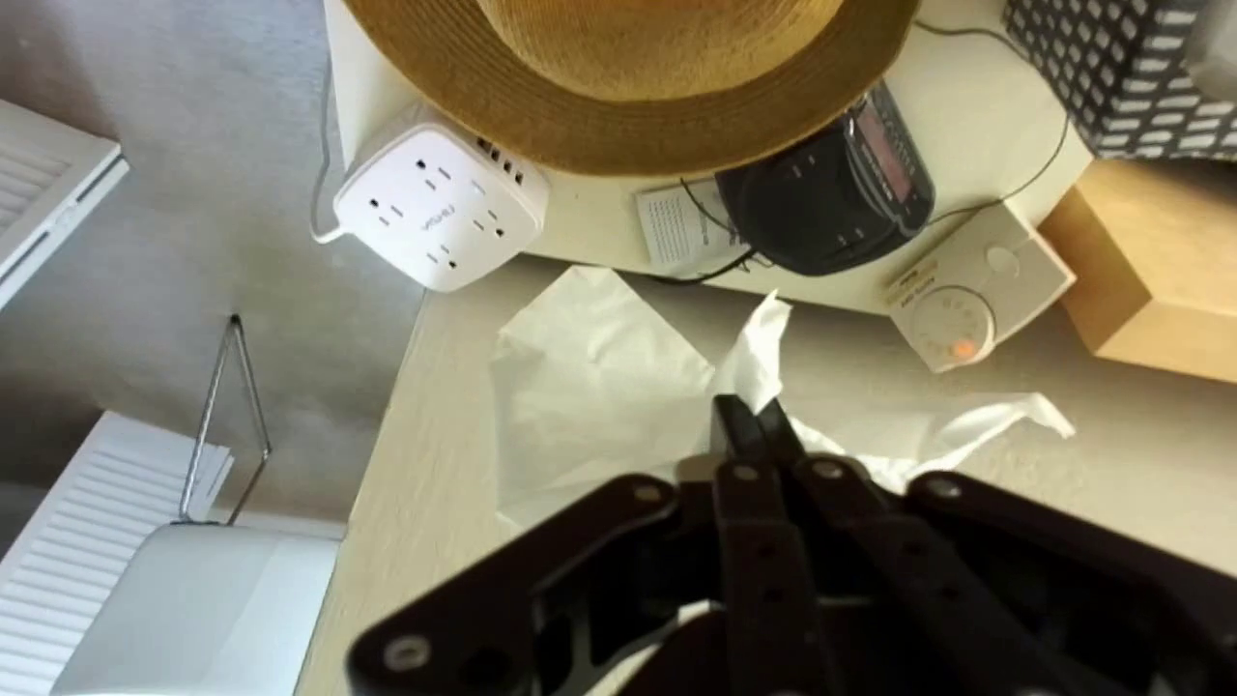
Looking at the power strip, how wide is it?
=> Just about 11 cm.
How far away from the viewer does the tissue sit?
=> Depth: 18 cm.
